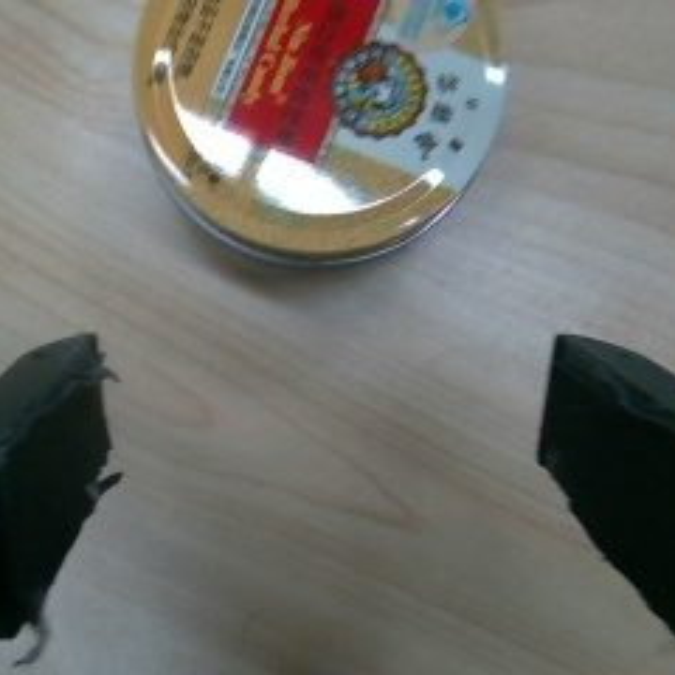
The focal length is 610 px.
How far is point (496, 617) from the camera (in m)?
0.128
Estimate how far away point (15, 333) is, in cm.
13.3
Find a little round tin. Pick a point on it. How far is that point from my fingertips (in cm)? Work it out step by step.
Where the fingertips would meet: pixel (323, 372), depth ≈ 11.2 cm
Little round tin: pixel (319, 105), depth ≈ 11.1 cm
Forward = object depth - fingertip depth = 11.1 - 11.2 = -0.1 cm
Right of the fingertips ≈ -0.1 cm
Down from the fingertips ≈ -4.8 cm
Straight-line distance = √(forward² + right² + down²) = √((-0.1)² + (-0.1)² + (-4.8)²) = 4.8 cm
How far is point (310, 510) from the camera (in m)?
0.130
